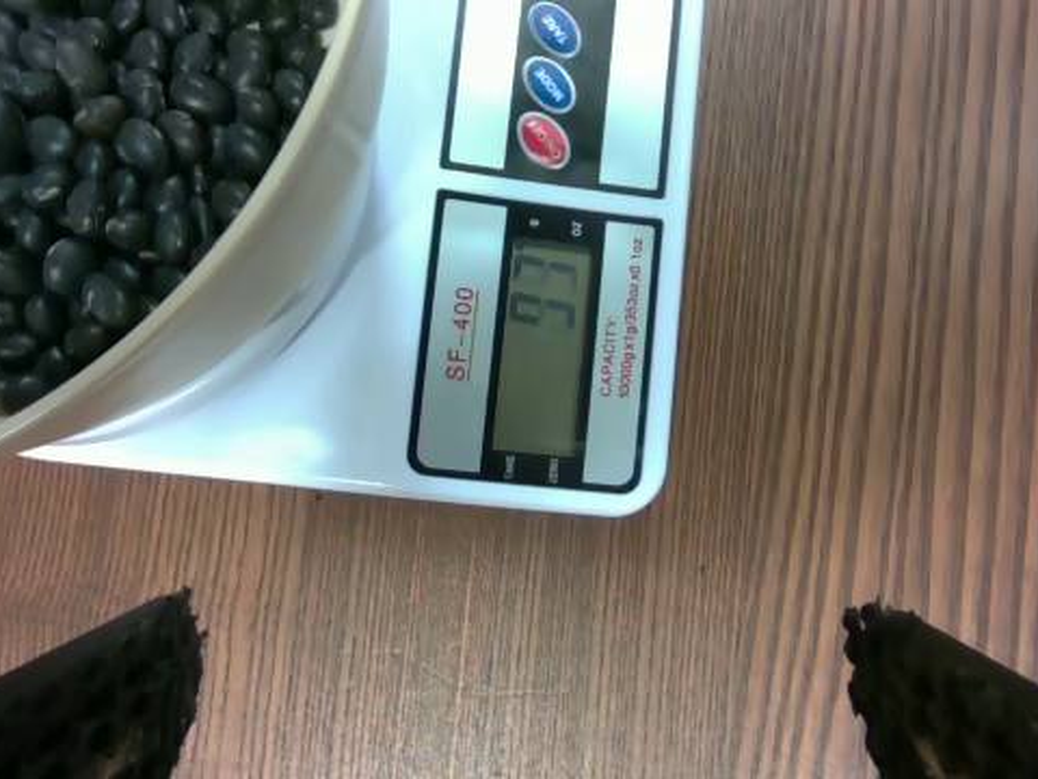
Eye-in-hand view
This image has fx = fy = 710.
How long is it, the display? 51mm
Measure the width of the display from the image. 20mm
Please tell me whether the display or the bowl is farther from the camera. The display
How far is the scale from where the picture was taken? 162mm
